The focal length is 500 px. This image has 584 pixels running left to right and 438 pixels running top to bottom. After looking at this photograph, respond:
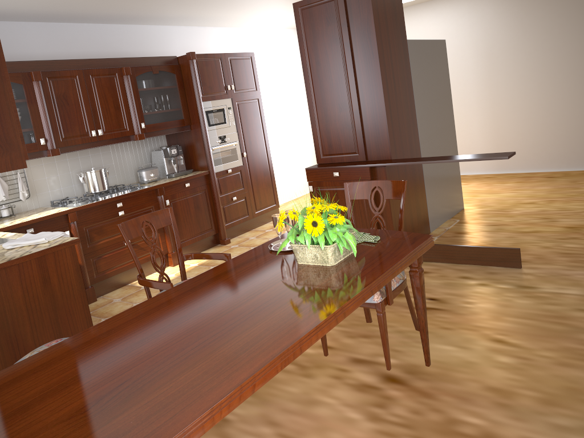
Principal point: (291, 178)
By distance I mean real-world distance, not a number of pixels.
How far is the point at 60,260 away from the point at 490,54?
19.2 feet

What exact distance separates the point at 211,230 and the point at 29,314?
2.76m

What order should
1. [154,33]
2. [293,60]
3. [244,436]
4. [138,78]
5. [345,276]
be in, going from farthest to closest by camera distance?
[293,60]
[154,33]
[138,78]
[244,436]
[345,276]

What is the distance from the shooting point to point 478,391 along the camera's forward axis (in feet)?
7.33

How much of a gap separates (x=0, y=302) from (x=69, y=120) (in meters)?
2.11

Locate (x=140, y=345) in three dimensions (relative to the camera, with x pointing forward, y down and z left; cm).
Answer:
(146, 48, 44)

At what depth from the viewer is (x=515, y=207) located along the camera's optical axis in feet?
16.6

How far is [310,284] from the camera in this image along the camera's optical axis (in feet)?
5.65

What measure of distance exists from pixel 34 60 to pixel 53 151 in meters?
0.75

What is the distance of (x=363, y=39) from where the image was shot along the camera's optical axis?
13.1ft

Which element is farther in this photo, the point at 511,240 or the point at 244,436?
the point at 511,240

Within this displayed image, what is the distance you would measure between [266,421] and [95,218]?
2.68m

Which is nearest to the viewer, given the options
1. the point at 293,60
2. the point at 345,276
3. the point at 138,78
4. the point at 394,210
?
the point at 345,276

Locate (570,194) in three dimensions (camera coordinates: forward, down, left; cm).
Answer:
(523, 16, -289)

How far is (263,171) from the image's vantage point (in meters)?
6.02

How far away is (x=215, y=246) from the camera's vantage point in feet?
17.7

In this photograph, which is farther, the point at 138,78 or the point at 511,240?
the point at 138,78

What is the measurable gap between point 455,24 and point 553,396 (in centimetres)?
566

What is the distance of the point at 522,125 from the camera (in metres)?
6.57

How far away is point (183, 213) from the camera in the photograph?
504 cm

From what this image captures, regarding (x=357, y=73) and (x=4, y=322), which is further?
(x=357, y=73)

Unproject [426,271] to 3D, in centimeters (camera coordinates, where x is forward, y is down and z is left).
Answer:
(374, 69, -100)

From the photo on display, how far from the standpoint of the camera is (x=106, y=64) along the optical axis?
459 centimetres
